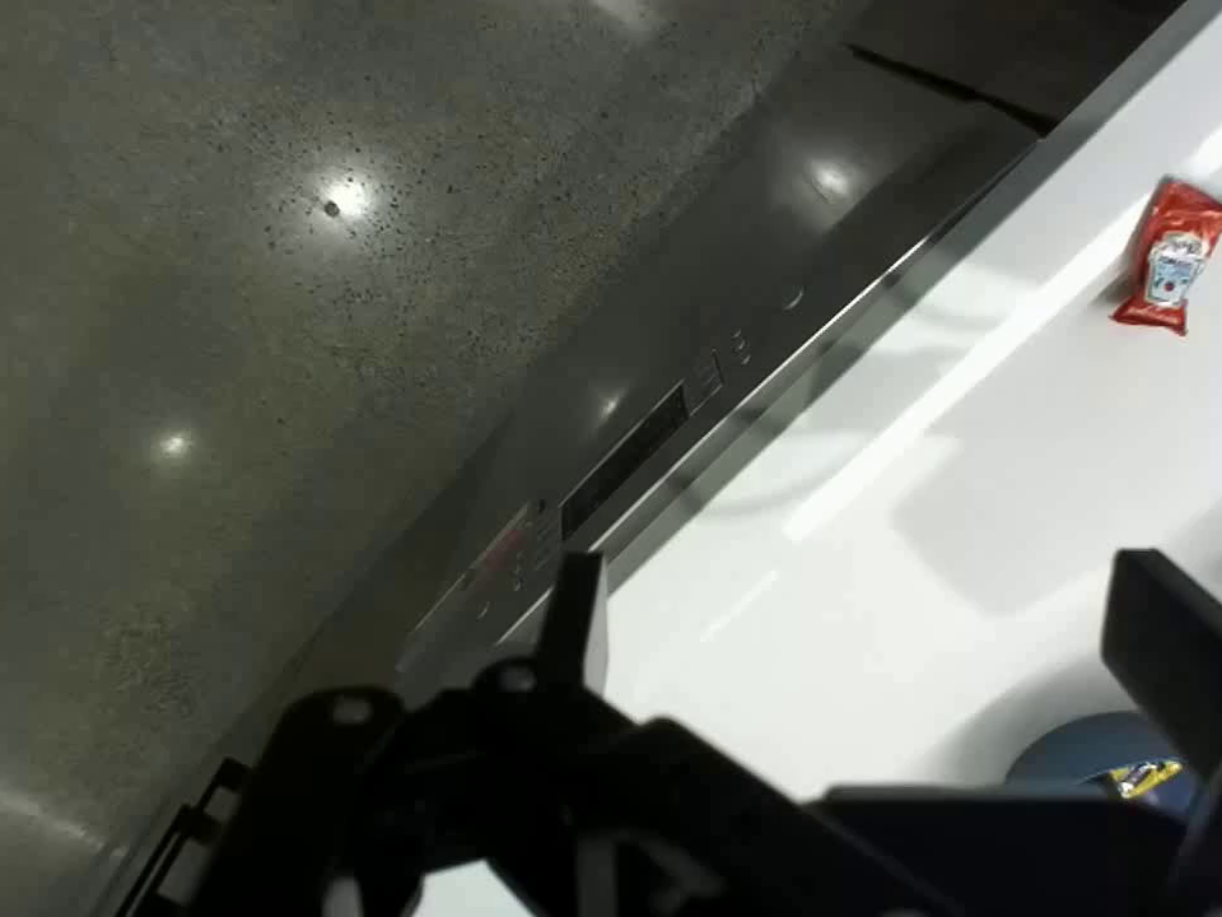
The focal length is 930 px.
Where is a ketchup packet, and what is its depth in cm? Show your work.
Pixel: (1176, 263)
Edges: (1131, 240), (1200, 273)
Apparent size = √((1200 - 1131)² + (273 - 240)²) = 76 px
Real size ≈ 3.5 cm
Distance from the camera = focal length · real size / apparent size = 930 · 3.5 / 76 = 42.8 cm
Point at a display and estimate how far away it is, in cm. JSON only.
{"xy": [625, 461], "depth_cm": 58.9}
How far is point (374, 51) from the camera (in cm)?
118.1
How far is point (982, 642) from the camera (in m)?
0.535
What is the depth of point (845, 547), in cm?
50.4
